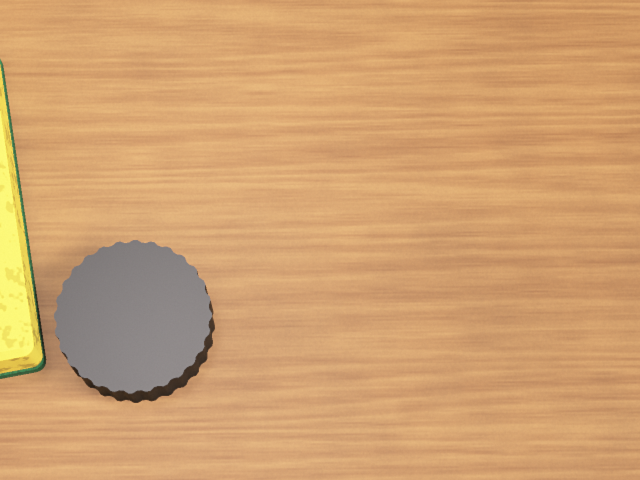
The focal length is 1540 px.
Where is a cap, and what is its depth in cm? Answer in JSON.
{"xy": [135, 321], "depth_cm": 45.5}
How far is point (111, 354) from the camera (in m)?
0.452
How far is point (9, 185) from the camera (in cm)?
45.9
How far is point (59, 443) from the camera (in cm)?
46.0
